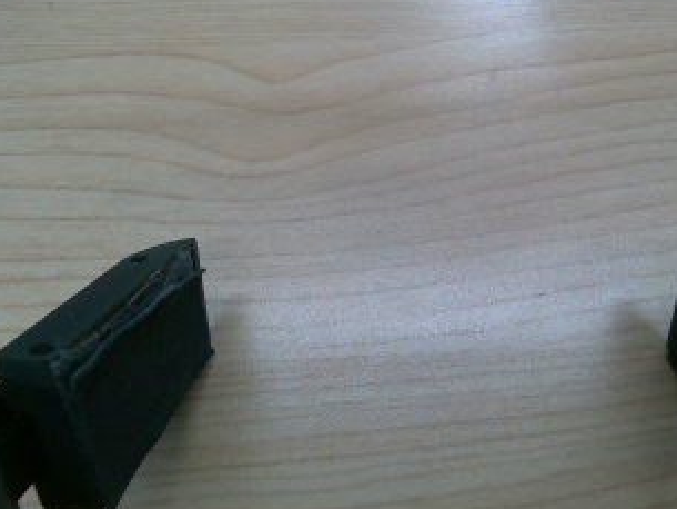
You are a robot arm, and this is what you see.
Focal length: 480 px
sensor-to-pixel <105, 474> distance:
64 millimetres
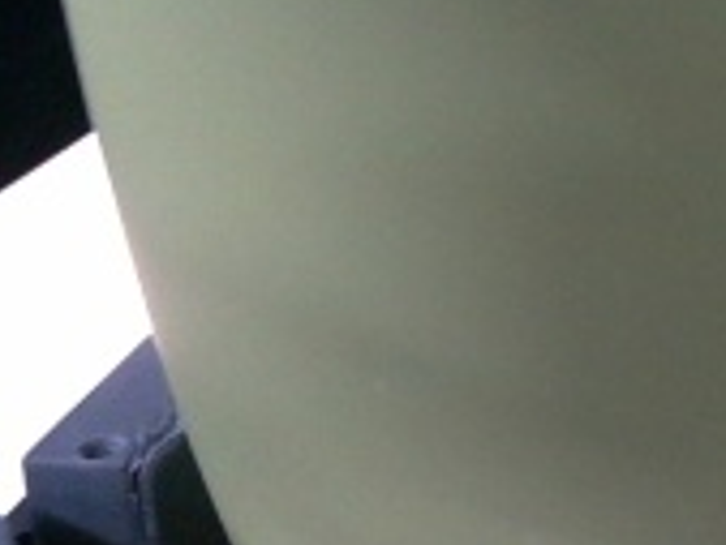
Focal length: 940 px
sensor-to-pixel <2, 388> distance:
389 millimetres
